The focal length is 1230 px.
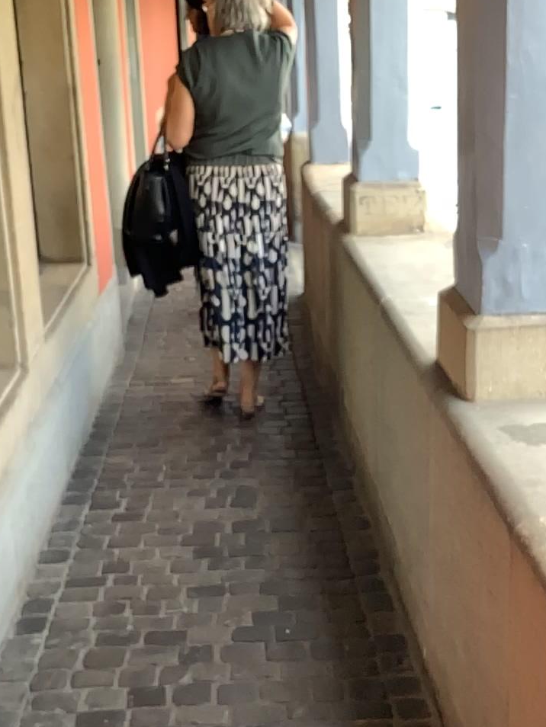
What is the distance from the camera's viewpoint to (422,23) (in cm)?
428

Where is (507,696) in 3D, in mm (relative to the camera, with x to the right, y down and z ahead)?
(395, 562, 2045)

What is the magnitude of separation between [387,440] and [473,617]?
1.08 m

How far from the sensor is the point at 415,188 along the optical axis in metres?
4.38

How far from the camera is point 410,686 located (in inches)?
109

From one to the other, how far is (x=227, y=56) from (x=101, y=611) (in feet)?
7.03

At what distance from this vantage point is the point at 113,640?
2988 millimetres

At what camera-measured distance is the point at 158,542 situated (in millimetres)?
3547

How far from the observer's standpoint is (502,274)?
2444 millimetres

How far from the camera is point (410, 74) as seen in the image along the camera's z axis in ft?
14.3

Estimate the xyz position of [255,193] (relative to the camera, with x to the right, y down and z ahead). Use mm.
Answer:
(-61, -618, 4501)

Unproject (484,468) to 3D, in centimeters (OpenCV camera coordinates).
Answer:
(37, 18, 214)

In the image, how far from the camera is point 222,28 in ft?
14.4

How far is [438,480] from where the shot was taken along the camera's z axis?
247cm
